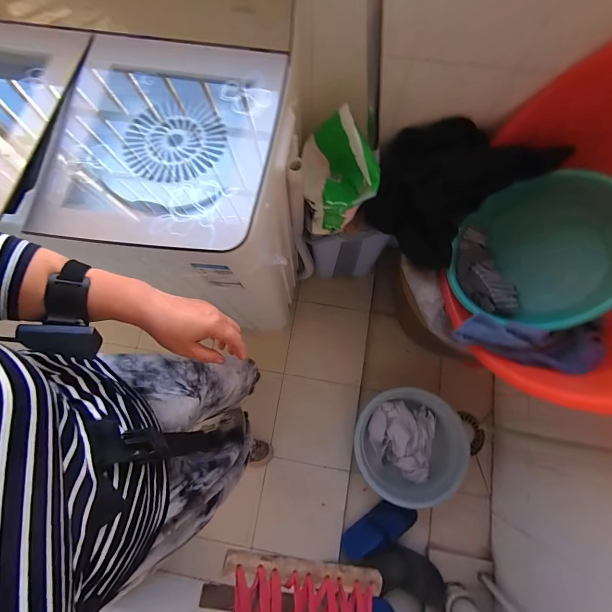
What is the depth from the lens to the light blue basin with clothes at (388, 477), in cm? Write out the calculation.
Edge pixels: (412, 387), (412, 509)
Actual span parallel to the image plane ≈ 44.3 cm
Span in pixels = 509 − 387 = 122 px
Focal length ≈ 330 px
Distance from the camera = focal length × actual span ÷ span in pixels = 330 × 44.3 ÷ 122 = 119.8 cm
